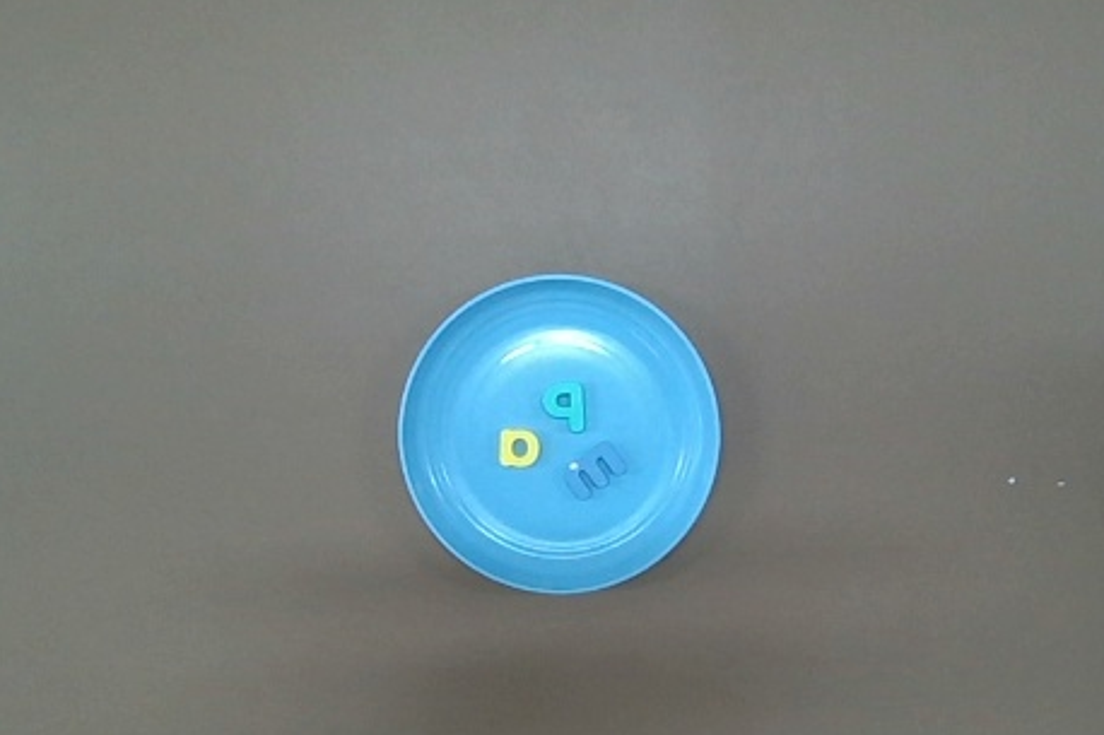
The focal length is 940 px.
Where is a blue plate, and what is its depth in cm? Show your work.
Location: (558, 406)
Opposite edges: (447, 321), (672, 546)
Size in pixels = √((672 − 447)² + (546 − 321)²) = 318 px
Real size ≈ 19.7 cm
Depth = focal length × real size ÷ size in pixels = 940 × 19.7 ÷ 318 = 58.2 cm
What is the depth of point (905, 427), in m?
0.600
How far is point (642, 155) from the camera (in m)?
0.581
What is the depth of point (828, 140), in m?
0.579
